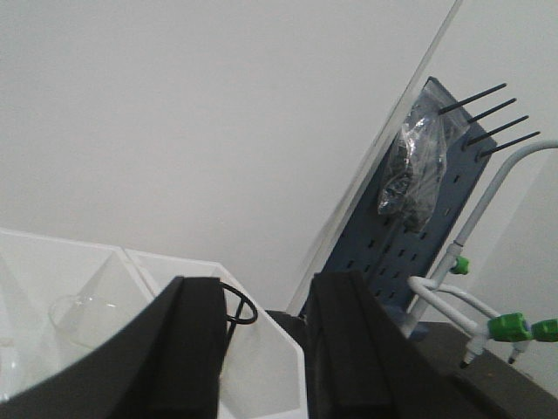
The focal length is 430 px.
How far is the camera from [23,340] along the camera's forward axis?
0.41 metres

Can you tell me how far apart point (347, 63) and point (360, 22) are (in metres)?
0.07

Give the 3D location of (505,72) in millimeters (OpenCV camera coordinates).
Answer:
(528, -267, 975)

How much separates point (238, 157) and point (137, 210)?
0.17m

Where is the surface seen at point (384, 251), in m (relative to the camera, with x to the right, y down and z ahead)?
(0.251, 0.132, 0.949)

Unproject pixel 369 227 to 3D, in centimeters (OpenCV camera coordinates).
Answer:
(20.3, 7.2, 87.9)

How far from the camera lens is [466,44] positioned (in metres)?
0.86

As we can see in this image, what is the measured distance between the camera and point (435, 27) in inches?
32.03

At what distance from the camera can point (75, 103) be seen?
498 mm

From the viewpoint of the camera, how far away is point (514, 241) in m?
1.32

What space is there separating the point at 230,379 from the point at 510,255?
3.670 ft

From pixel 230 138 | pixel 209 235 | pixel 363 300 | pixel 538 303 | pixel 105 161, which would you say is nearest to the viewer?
pixel 363 300

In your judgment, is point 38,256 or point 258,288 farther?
point 258,288

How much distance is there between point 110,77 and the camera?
508mm

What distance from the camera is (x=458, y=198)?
1037 millimetres

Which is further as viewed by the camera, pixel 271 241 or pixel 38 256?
pixel 271 241

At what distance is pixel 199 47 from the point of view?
1.826ft

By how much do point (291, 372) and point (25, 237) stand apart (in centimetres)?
32.2

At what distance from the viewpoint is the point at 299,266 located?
88.7 centimetres

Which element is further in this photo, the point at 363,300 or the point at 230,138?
the point at 230,138

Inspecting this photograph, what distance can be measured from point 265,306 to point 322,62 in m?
0.49

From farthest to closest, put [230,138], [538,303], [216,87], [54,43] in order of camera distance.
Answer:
1. [538,303]
2. [230,138]
3. [216,87]
4. [54,43]

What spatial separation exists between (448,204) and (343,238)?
33.2 centimetres
